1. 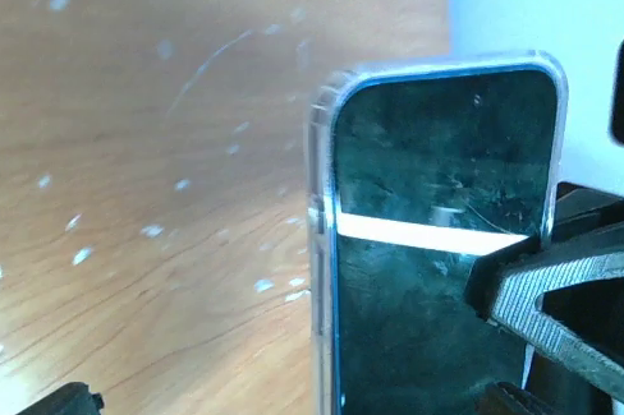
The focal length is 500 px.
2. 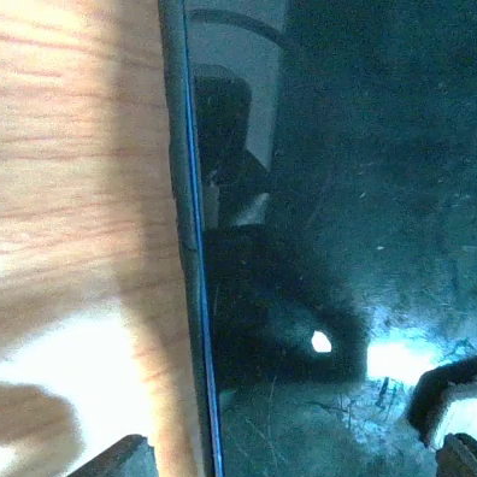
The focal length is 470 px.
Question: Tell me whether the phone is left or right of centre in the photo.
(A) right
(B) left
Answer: A

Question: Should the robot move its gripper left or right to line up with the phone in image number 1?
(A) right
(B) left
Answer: A

